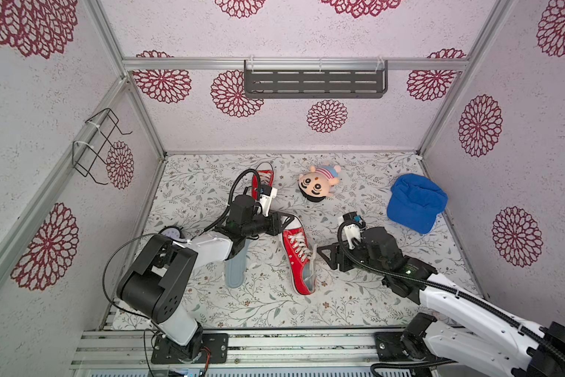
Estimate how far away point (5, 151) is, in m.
0.56
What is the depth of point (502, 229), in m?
0.84
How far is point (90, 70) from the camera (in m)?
0.81
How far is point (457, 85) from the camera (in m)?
1.01
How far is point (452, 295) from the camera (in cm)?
51.7
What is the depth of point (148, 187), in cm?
118.0
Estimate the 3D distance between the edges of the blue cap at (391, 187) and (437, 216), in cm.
19.2
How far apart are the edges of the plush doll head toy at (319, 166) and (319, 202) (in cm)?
14.8
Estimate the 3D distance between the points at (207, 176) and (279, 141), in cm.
35.2
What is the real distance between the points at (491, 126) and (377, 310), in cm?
68.6
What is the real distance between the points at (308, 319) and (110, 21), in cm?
108.9
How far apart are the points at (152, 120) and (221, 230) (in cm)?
68.0
